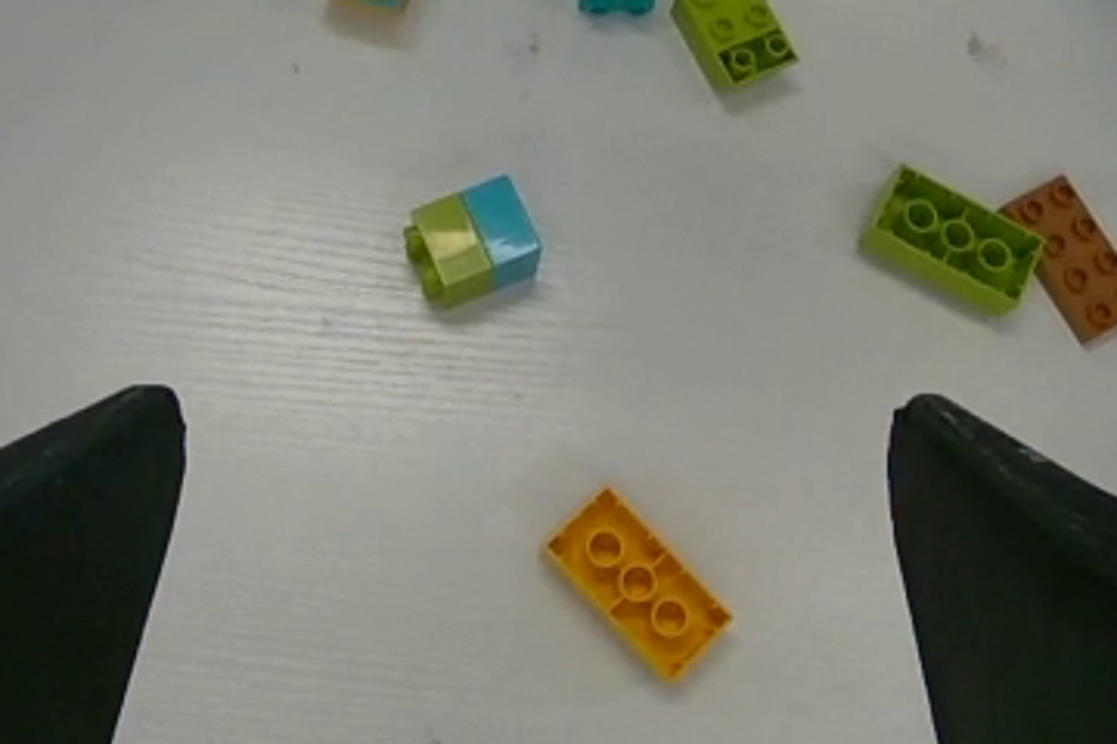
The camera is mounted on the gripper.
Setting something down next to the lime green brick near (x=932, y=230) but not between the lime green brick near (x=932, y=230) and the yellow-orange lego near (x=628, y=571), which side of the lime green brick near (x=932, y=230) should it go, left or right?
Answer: right
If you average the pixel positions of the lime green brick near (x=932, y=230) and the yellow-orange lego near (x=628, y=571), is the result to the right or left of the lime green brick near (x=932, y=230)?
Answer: left
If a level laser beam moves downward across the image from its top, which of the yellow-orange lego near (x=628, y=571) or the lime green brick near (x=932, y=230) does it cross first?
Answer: the lime green brick
